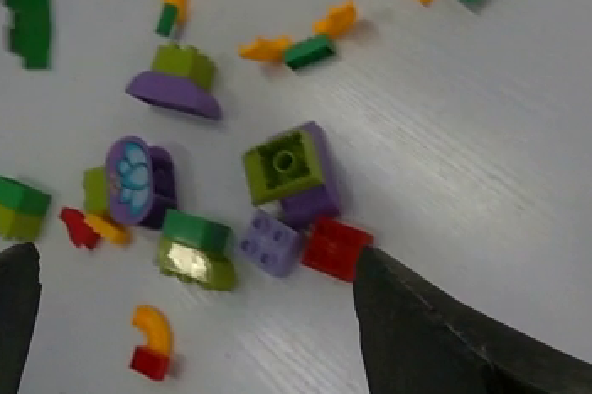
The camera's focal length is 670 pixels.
(1) Does the purple rounded brick located at (142, 191) fall inside the right half of the frame? Format: JSON
Solution: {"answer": "no"}
(2) Scanning the photo from right to left, which object comes up first: the small green brick located at (188, 229) or the green lego located at (284, 167)? Format: JSON
Solution: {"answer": "the green lego"}
(3) Is the horizontal gap from the small green brick located at (188, 229) to the left edge bigger than half the image width? Format: JSON
Solution: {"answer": "no"}
(4) Reading the camera's view from left to right, is the gripper reached after the purple rounded brick located at (142, 191)? Format: JSON
Solution: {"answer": "yes"}
